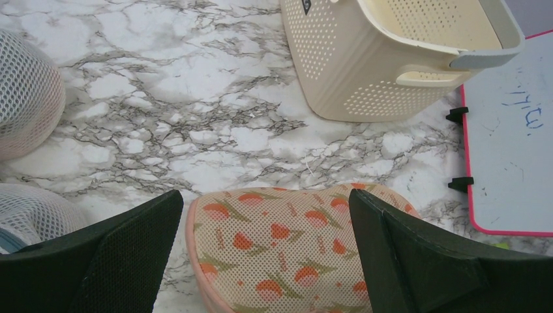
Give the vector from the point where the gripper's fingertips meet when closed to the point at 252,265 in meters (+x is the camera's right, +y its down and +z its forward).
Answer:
(-0.022, 0.096, 0.159)

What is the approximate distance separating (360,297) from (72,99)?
0.44 metres

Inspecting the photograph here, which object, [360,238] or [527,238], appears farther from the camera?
[527,238]

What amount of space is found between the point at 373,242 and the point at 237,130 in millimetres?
332

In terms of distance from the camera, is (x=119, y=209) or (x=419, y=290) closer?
(x=419, y=290)

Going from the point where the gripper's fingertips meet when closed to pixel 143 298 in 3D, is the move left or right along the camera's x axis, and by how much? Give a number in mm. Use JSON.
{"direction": "left", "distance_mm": 43}

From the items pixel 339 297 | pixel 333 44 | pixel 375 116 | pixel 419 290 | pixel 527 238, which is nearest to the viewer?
pixel 419 290

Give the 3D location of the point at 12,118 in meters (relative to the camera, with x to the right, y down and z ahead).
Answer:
(-0.263, -0.041, 0.276)

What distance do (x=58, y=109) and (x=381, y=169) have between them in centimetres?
46.0

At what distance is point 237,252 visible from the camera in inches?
12.04

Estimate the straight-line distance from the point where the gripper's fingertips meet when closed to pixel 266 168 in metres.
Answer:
0.26

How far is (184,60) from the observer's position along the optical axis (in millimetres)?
441

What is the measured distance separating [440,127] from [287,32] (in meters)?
0.35

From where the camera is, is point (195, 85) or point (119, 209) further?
point (195, 85)

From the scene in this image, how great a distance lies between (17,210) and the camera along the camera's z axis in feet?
0.73

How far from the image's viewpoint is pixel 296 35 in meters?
0.47

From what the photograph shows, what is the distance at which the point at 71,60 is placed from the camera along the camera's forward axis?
389 mm

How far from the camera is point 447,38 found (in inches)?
18.99

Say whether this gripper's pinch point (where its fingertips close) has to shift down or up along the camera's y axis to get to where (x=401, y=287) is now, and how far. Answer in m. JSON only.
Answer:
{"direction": "down", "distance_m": 0.022}

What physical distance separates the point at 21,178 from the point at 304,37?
41.4 centimetres

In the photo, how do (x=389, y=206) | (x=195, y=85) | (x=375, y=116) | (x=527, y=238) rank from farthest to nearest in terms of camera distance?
1. (x=527, y=238)
2. (x=375, y=116)
3. (x=195, y=85)
4. (x=389, y=206)

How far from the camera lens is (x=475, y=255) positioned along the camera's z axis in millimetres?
61

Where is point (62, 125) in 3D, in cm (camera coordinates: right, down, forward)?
(-27.3, -4.4, 35.3)

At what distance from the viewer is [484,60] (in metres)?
0.35

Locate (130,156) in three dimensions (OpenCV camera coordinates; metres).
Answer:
(-0.191, -0.004, 0.362)

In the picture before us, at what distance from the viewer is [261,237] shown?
0.32m

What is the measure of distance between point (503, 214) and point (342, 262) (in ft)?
0.92
